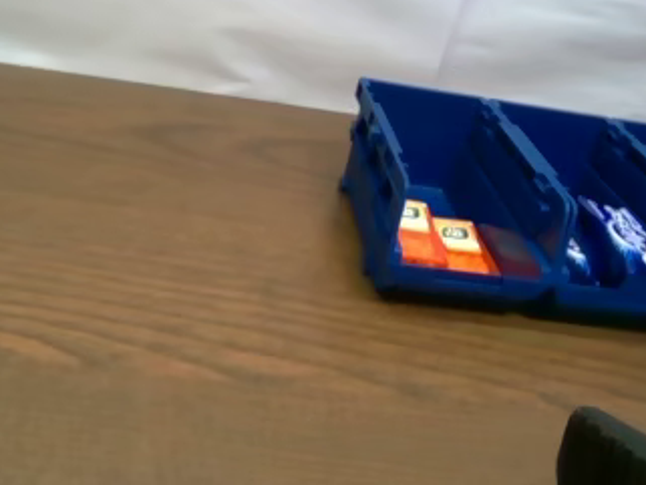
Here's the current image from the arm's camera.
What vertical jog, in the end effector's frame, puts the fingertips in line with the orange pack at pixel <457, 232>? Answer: The up/down move of the end effector in its own frame that lines it up with the orange pack at pixel <457, 232> is 4.8 inches down.
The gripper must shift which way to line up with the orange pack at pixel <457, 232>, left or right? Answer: Going by the photo, right.
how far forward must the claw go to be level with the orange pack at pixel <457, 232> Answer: The orange pack at pixel <457, 232> is 11.6 inches ahead.
